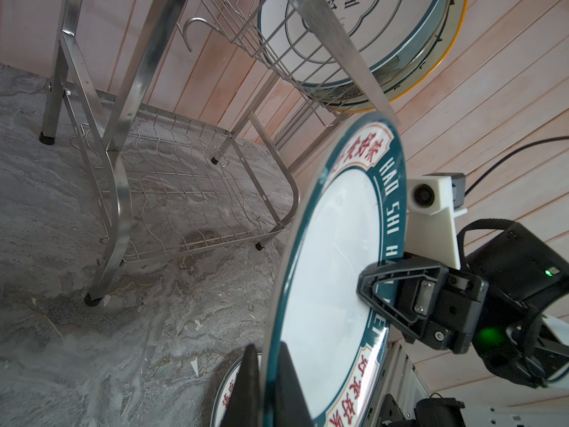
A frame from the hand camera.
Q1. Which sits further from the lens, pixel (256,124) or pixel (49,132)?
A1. Pixel (256,124).

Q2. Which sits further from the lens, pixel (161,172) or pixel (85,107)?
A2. Pixel (161,172).

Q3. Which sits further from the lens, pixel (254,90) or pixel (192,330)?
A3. Pixel (254,90).

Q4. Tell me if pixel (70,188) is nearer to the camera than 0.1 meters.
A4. No.

